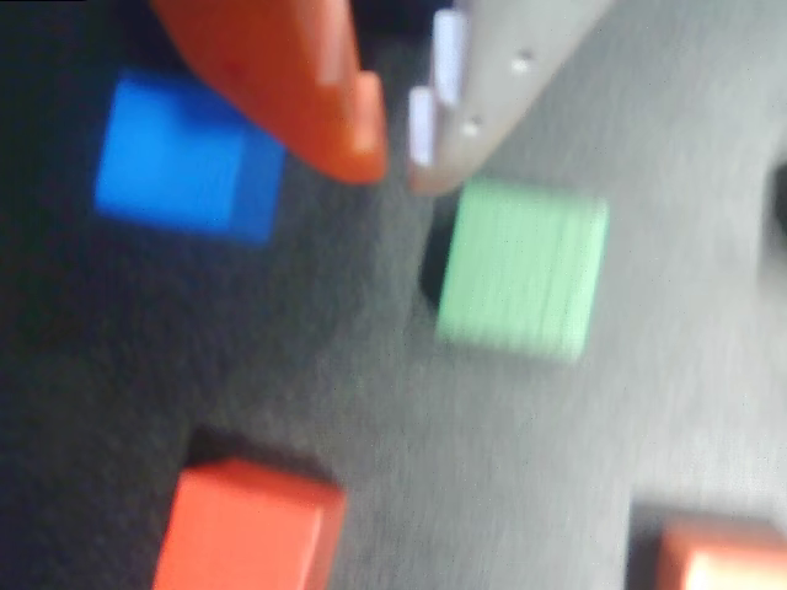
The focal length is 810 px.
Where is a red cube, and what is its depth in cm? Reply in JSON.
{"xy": [247, 532], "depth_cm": 16.6}
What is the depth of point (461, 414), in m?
0.19
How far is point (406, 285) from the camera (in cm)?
19.6
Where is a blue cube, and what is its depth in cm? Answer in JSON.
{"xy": [186, 153], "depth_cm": 17.3}
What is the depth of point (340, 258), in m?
0.20
